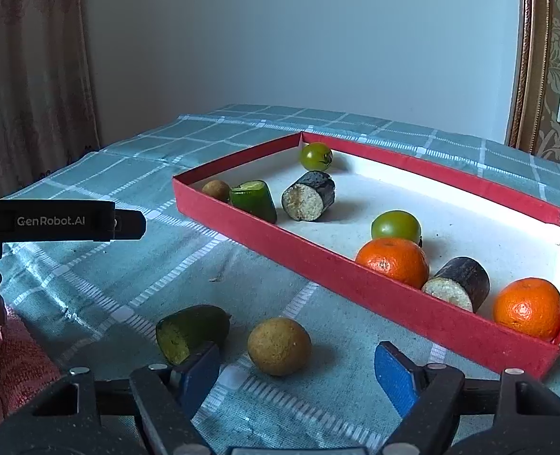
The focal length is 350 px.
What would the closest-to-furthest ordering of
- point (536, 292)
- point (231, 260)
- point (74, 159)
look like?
point (536, 292), point (231, 260), point (74, 159)

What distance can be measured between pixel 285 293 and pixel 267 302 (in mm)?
14

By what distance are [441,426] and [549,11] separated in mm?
920

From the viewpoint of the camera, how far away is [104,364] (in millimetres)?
173

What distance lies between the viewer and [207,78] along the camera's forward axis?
0.94m

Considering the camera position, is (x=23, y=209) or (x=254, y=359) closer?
(x=23, y=209)

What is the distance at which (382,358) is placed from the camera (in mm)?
113

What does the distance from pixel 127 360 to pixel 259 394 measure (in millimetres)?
78

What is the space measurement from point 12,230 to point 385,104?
2.829 feet

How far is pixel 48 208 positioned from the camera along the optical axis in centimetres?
13.8

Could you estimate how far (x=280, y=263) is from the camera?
248 millimetres

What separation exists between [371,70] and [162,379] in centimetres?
88.0

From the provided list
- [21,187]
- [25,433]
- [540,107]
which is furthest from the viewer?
[21,187]

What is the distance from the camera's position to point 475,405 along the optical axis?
0.248ft

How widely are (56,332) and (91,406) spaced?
0.17 meters

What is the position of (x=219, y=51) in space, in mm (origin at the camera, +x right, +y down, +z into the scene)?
(-168, -489, 894)

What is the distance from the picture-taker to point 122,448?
2.01 inches

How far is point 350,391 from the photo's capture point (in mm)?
159

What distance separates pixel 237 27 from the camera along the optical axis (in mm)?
851

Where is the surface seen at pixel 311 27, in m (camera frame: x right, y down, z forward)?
(0.073, -0.509, 0.800)

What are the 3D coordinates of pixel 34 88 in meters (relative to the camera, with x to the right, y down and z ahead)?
(-0.739, -0.438, 0.826)

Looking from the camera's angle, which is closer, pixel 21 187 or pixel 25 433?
pixel 25 433
